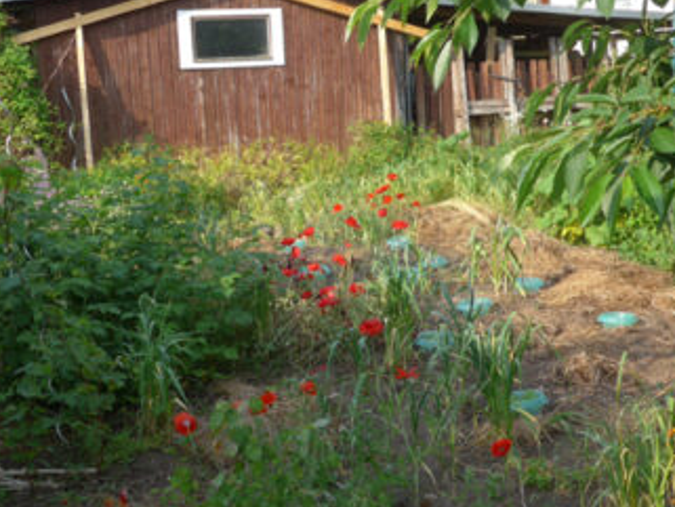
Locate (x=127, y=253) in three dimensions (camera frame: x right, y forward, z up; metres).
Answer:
(-1.08, 5.21, 0.00)

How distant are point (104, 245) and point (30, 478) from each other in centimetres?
140

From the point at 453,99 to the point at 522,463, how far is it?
470 inches

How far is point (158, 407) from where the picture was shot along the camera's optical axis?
451 cm

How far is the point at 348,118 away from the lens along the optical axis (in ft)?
48.9

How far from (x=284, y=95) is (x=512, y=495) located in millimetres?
11635

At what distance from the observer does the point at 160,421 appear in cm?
462

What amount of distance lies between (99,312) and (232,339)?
2.29ft

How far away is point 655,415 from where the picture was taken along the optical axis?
3527 mm

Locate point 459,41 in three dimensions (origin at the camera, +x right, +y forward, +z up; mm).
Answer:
(280, 2257, 486)

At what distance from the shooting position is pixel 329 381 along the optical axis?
4.61 metres

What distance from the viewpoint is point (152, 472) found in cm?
427

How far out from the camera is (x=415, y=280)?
18.2ft

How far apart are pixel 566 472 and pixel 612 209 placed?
214 cm

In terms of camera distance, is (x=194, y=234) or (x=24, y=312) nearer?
(x=24, y=312)

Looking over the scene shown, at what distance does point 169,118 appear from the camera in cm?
1459

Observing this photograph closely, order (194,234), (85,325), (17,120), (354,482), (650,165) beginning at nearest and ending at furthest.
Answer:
(650,165) → (354,482) → (85,325) → (194,234) → (17,120)

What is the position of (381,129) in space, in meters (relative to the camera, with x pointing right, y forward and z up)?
(0.64, 14.19, 1.77)

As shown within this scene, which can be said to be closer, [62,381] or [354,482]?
[354,482]

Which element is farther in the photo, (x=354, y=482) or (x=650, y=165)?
(x=354, y=482)

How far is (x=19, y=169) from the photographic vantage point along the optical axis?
15.7 ft

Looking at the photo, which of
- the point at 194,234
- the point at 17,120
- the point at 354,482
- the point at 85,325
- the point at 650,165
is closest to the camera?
the point at 650,165

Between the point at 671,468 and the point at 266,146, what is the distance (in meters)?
11.8
